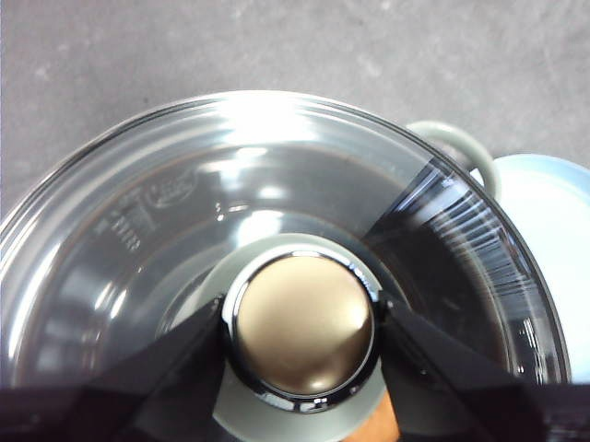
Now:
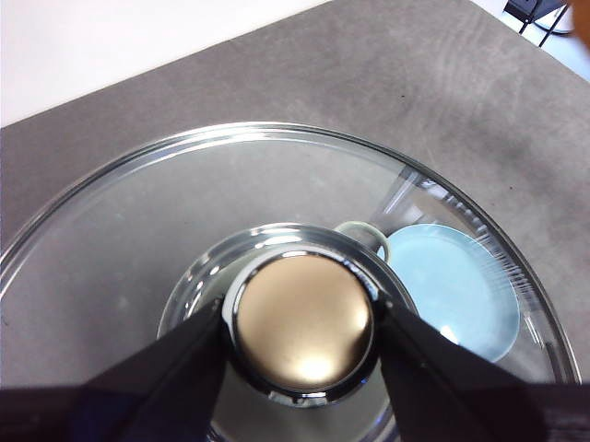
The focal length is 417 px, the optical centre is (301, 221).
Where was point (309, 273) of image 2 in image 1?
moved
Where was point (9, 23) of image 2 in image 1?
out of view
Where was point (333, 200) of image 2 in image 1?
[384, 103]
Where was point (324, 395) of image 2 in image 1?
moved
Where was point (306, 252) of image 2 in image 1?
moved
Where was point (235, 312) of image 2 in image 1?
moved
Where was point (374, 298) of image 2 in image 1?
on the gripper
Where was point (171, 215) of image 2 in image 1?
[122, 85]
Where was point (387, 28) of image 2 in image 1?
out of view
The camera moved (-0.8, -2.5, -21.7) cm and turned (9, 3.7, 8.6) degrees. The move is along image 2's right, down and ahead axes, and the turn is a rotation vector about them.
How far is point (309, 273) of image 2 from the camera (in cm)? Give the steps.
In image 1: it moved, so can't triangulate
Depth ~ 11.2 cm
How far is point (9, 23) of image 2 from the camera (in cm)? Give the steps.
In image 1: out of view, so can't triangulate
Depth ~ 53.0 cm
